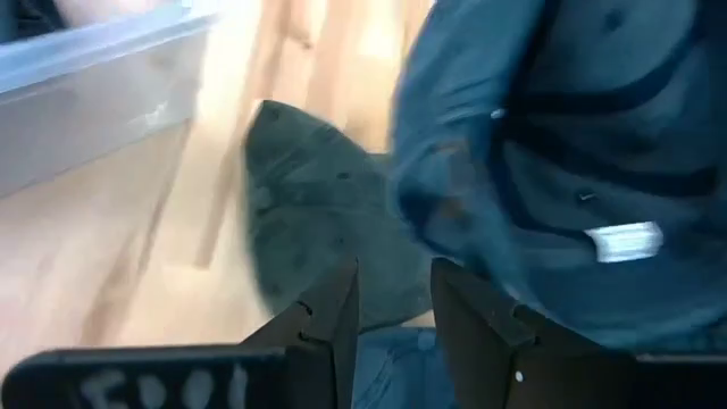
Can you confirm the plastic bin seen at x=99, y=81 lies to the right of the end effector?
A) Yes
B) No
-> B
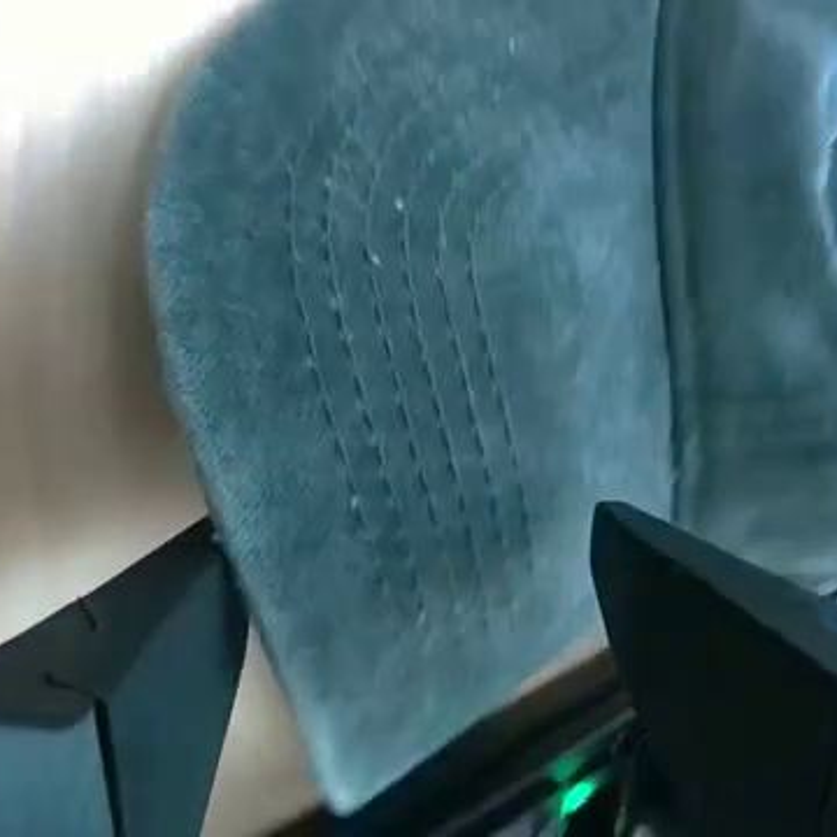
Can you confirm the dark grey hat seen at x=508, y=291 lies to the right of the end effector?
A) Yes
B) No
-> A
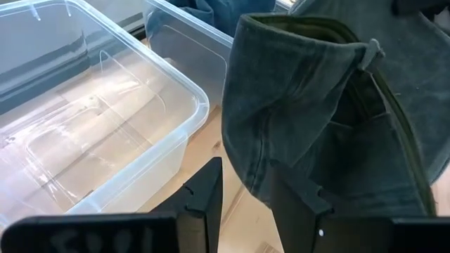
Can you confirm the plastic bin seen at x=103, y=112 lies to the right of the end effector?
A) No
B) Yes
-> A
